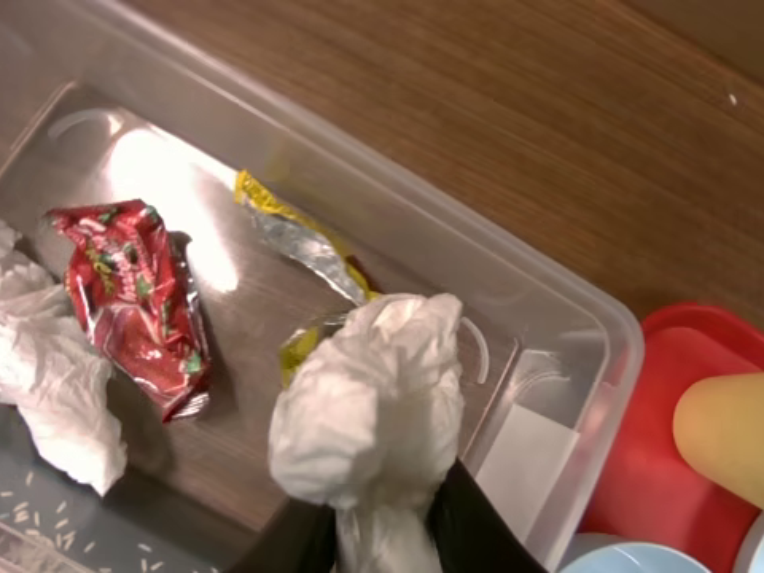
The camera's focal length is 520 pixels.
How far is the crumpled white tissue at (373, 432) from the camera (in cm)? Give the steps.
Physical size ≈ 3.1 cm
Edges: (269, 432), (459, 432)
Size in pixels = 459 − 269 = 190 px
Distance = focal length × physical size ÷ size in pixels = 520 × 3.1 ÷ 190 = 8.5 cm
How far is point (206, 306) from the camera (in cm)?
27.6
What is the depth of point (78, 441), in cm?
22.0
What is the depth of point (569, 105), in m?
0.317
